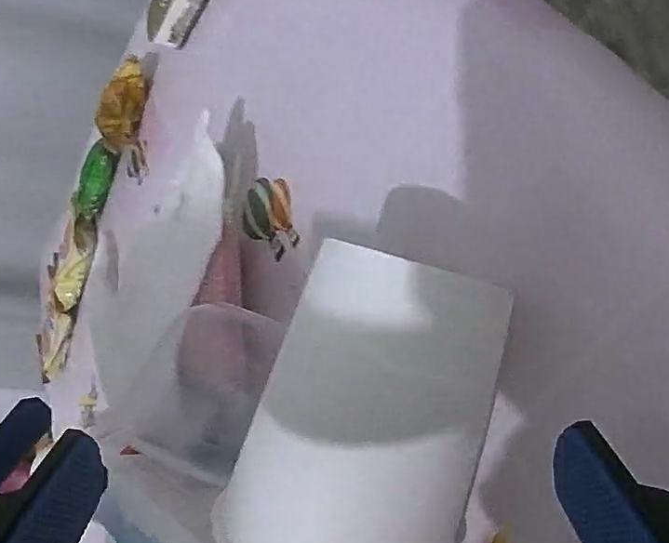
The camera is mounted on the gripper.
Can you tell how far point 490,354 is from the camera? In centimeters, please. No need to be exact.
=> 14 centimeters or so.
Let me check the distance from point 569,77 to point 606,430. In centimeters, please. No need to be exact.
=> That's roughly 11 centimeters.
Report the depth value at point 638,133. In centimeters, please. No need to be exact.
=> It's roughly 15 centimeters from the lens.
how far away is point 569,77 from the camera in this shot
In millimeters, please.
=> 167 millimeters or so.
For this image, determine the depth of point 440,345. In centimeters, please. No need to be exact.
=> I'd estimate 13 centimeters.
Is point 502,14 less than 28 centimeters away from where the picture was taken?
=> Yes.
